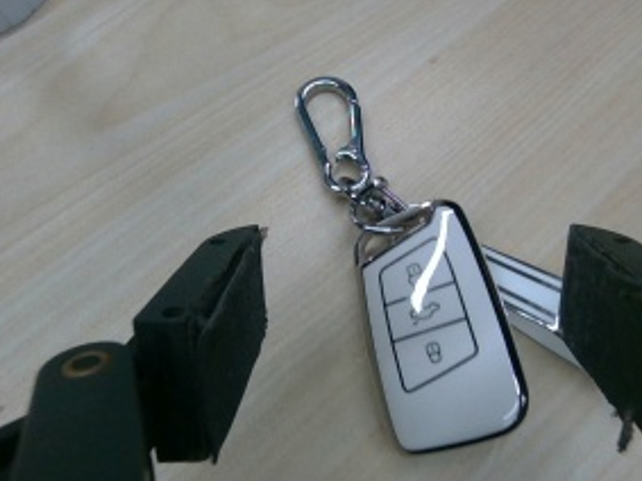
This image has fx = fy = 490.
Which way along the image's horizontal axis does the white car key fob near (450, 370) need to go to meet the carabiner clip? Reply with left or right. left
With fingers that open to 3 cm, is the carabiner clip narrow enough for the gripper to close around it? yes
Is the white car key fob under 7 cm wide? yes
Which way in the image, up or down, should the robot move the white car key fob to put it at the carabiner clip? up
